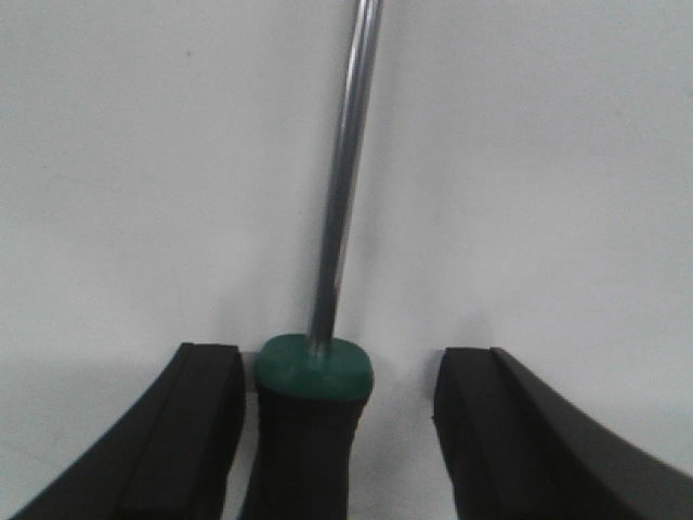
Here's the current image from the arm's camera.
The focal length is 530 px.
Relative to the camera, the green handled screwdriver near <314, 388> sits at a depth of 0.110 meters.
